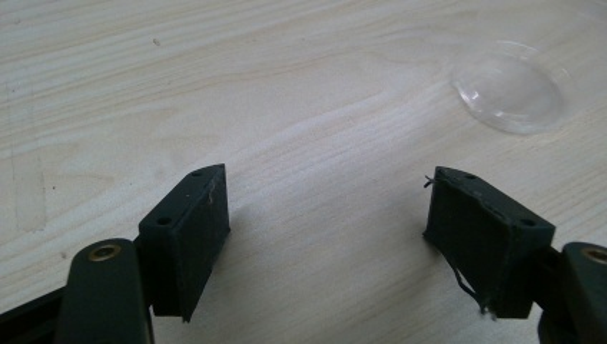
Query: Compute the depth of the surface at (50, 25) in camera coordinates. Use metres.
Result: 0.156 m
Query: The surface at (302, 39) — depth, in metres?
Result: 0.152 m
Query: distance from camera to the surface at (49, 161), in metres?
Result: 0.119 m
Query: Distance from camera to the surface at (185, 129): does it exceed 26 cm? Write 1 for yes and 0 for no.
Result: 0
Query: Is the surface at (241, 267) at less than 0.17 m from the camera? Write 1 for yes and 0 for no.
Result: 1
